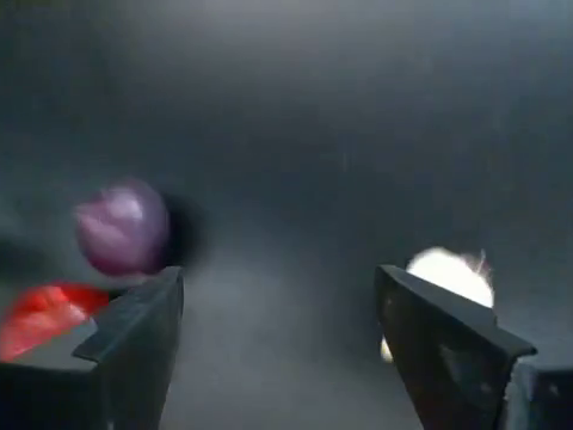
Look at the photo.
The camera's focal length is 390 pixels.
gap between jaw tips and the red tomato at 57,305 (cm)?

18.0

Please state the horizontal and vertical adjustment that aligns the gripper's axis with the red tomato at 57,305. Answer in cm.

left: 12.6 and down: 7.7

